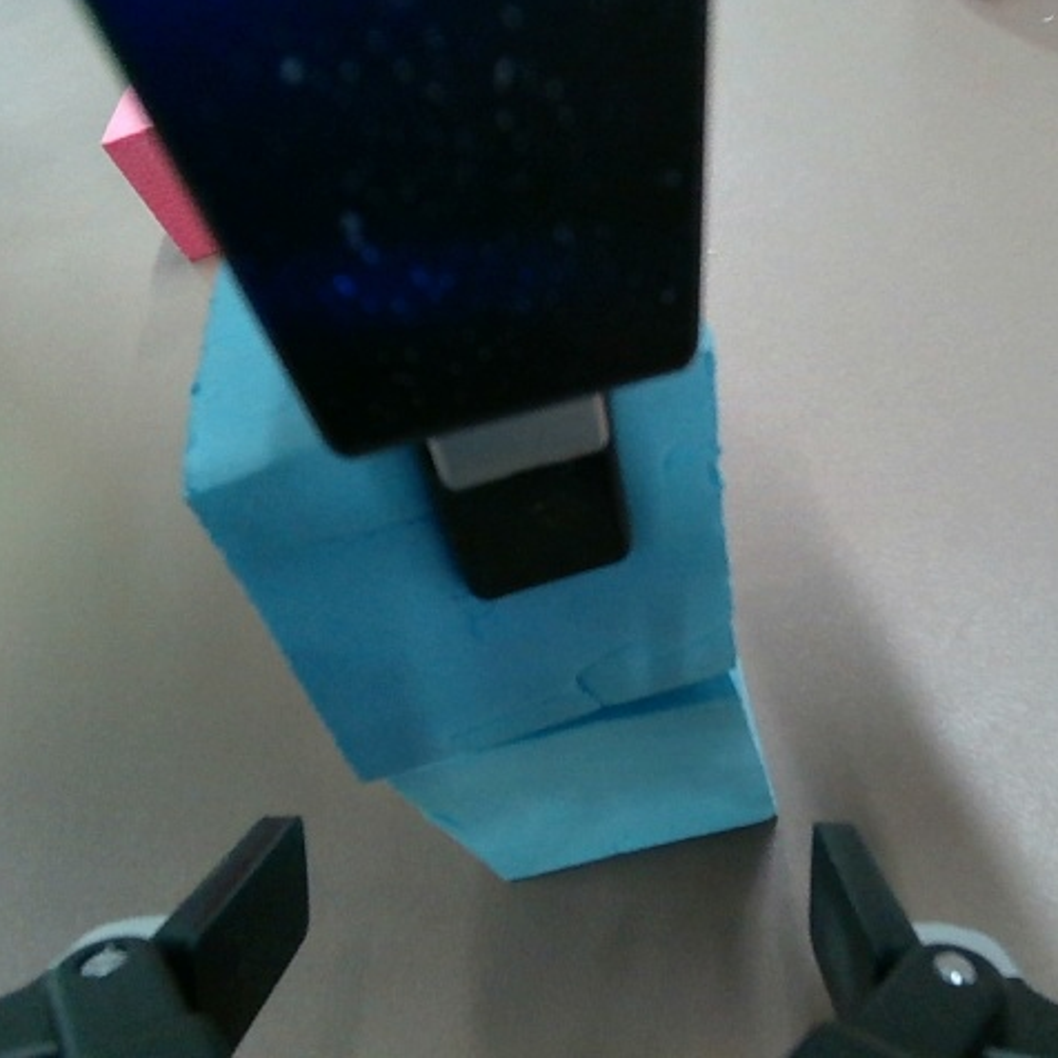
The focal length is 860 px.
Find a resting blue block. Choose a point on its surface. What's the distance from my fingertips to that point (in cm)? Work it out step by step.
Where the fingertips would meet: at (566, 841), depth ≈ 16.4 cm
Resting blue block: at (659, 770), depth ≈ 16.0 cm
Forward = object depth - fingertip depth = 16.0 - 16.4 = -0.4 cm
Right of the fingertips ≈ 1.7 cm
Down from the fingertips ≈ -1.5 cm
Straight-line distance = √(forward² + right² + down²) = √((-0.4)² + 1.7² + (-1.5)²) = 2.3 cm
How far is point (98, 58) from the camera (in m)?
0.62
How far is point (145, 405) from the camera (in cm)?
34.3
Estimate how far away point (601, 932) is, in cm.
18.2
